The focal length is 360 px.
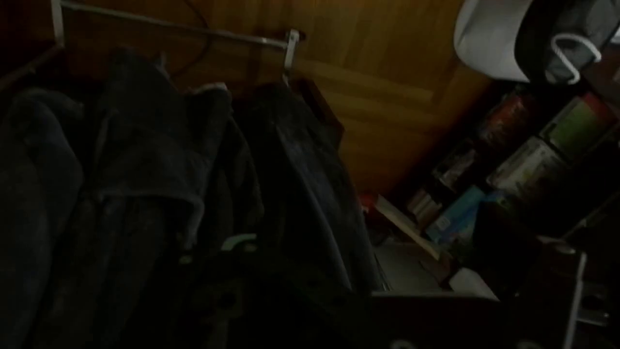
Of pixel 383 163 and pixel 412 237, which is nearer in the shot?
pixel 412 237

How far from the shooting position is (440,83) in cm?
166.7

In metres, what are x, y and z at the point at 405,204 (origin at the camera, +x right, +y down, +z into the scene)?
(0.460, 0.142, 1.745)

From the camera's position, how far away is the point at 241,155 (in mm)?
614

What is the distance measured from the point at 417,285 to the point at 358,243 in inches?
39.09

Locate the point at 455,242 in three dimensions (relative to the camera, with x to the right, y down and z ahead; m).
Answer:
(0.596, 0.277, 1.476)

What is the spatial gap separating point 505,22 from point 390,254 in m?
1.07

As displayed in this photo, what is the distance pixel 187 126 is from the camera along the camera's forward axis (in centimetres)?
58.4

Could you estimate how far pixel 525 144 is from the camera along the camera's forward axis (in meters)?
1.47

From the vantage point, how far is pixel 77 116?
16.84 inches

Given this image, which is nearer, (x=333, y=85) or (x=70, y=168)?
(x=70, y=168)

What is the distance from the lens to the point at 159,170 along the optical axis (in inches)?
15.67

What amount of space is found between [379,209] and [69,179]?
1466 millimetres

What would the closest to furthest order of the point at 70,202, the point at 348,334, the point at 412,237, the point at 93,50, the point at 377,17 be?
the point at 348,334, the point at 70,202, the point at 93,50, the point at 377,17, the point at 412,237

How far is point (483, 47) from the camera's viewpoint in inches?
56.99

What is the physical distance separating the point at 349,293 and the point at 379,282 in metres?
0.49

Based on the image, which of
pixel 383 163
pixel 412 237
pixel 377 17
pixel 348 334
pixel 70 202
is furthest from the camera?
pixel 383 163

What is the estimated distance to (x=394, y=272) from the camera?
1539mm

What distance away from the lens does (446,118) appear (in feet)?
5.86

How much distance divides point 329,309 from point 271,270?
0.03 metres

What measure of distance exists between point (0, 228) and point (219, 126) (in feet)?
1.21

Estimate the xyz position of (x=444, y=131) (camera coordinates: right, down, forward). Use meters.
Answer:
(0.681, -0.230, 1.828)

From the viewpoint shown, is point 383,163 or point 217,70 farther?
point 383,163
